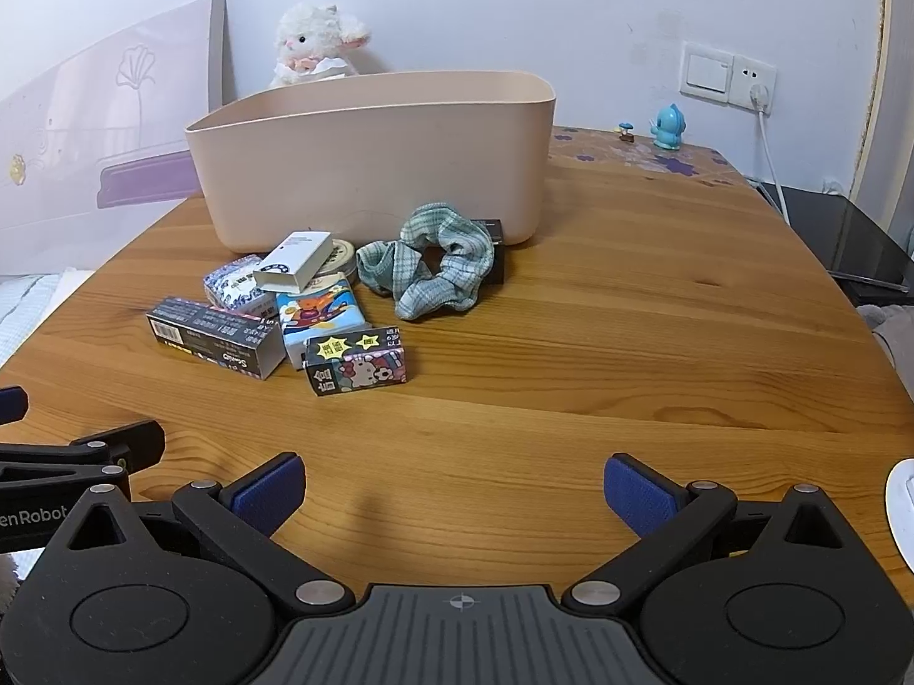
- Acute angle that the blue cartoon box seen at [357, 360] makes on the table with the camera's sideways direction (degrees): 12°
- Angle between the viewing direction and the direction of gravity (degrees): 50°
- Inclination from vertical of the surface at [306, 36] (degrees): 15°
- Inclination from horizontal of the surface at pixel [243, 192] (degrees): 85°
